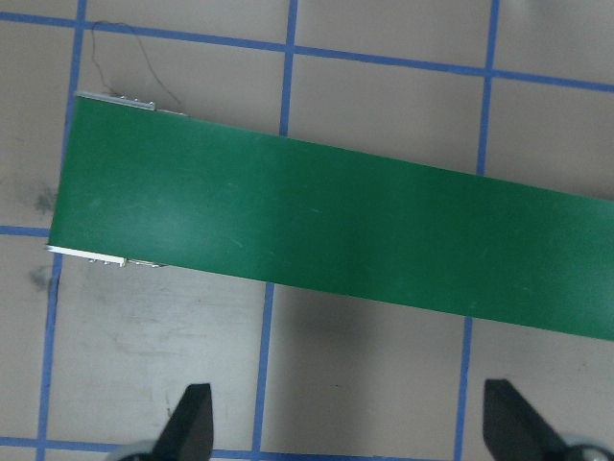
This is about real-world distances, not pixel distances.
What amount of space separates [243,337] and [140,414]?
0.467ft

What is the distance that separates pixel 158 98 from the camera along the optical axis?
1.677 ft

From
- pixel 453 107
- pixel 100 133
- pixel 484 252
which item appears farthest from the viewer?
pixel 453 107

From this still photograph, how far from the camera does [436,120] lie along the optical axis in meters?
0.544

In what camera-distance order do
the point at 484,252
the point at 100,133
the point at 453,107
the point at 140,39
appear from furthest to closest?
the point at 453,107, the point at 140,39, the point at 484,252, the point at 100,133

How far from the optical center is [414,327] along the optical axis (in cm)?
53.4

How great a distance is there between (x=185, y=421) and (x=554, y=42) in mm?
630

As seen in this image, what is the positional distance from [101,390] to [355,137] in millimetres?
412

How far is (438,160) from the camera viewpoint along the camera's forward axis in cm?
54.4

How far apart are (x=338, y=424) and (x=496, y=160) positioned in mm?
373

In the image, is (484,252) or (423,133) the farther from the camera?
(423,133)

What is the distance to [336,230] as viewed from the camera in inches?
18.04

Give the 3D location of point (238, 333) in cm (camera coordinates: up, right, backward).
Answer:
(-12.0, -8.4, -51.4)

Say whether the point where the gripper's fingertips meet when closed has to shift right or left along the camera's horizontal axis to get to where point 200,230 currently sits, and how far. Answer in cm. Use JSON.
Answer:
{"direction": "left", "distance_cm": 12.2}

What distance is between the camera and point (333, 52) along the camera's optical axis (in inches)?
21.00

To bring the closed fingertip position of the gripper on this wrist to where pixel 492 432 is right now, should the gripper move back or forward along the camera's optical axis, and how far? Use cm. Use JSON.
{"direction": "back", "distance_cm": 2.2}

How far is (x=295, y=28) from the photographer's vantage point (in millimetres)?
530

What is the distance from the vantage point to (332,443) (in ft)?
1.713

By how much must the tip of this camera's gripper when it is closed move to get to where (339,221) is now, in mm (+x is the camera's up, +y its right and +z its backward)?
(67, 17, -299)

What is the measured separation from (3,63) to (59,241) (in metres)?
0.234

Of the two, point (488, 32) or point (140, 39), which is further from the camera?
point (488, 32)

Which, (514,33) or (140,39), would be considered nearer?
(140,39)

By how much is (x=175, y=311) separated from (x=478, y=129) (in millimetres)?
425

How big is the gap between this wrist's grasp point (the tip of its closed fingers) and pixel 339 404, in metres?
0.393

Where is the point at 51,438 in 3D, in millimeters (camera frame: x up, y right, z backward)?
(-232, -290, -492)

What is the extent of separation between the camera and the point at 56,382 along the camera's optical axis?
493 millimetres

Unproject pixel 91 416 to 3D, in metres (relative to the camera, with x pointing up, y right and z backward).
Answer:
(-0.209, -0.246, -0.496)
